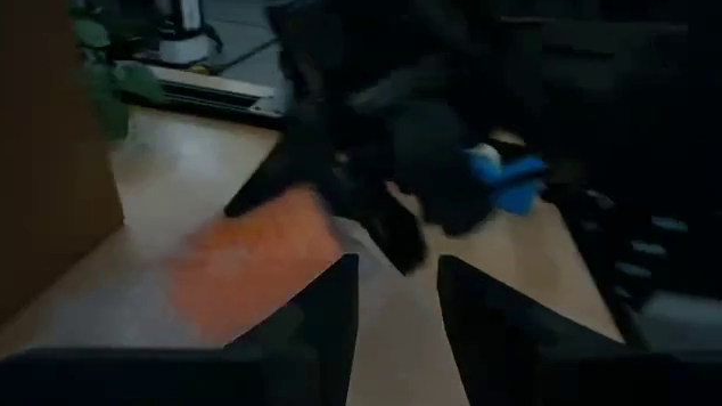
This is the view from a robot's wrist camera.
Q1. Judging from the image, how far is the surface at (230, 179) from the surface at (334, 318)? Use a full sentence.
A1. The real-world distance between the surface at (230, 179) and the surface at (334, 318) is approximately 385 mm.

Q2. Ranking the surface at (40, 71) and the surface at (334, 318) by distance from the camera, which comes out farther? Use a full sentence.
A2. Between the surface at (334, 318) and the surface at (40, 71), the one that lies farther from the camera is the surface at (40, 71).

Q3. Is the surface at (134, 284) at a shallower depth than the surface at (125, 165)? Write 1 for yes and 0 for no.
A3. 1

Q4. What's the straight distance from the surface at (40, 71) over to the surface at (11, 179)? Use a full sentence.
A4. The surface at (40, 71) and the surface at (11, 179) are 69 mm apart.

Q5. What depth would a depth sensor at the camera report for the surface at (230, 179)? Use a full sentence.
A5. Seen from the camera, the surface at (230, 179) lies at a depth of 421 mm.

